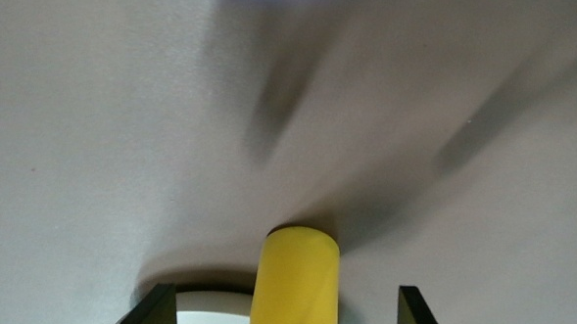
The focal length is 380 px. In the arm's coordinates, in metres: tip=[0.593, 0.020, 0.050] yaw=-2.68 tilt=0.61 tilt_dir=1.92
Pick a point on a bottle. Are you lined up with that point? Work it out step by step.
Bottle: pixel (291, 311)
Going straight down, the gripper lands at: (302, 200)
Offset right in the picture: about -0.002 m
Offset up in the picture: about -0.025 m
Picture right, in the arm's axes = (cos(yaw), sin(yaw)) = (cos(-2.68), sin(-2.68)) = (-0.895, -0.445)
Picture up, in the arm's axes = (-sin(yaw), cos(yaw)) = (0.445, -0.895)
Move = offset right * picture right + offset up * picture up = -0.002 * (-0.895, -0.445) + (-0.025) * (0.445, -0.895) = (-0.009, 0.023) m
New position = tip + move = (0.593, 0.020) + (-0.009, 0.023) = (0.584, 0.043) m
Distance to move = sqrt((-0.009)^2 + 0.023^2) = 0.025 m
Lined up (within 0.02 m)? 0.025 >= 0.02, so no
